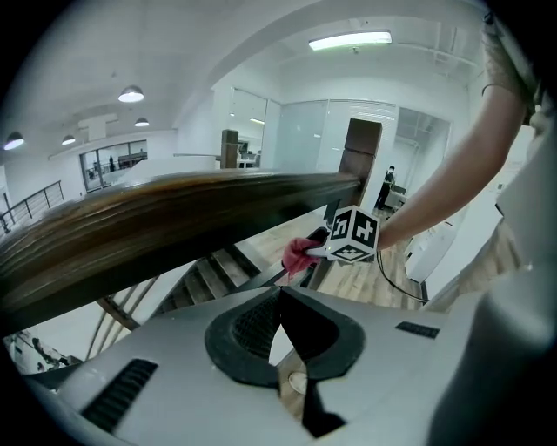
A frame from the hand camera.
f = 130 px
Input: Which is closest to the camera between point 374,191 and point 252,161?
a) point 374,191
b) point 252,161
Output: a
Input: Which has the lower depth value, point 294,133 or point 347,293?
a) point 294,133
b) point 347,293
Output: b
Input: distance from camera to point 191,157?
a) 2.1ft
b) 0.6ft
c) 4.0ft
d) 1.1ft
Output: c
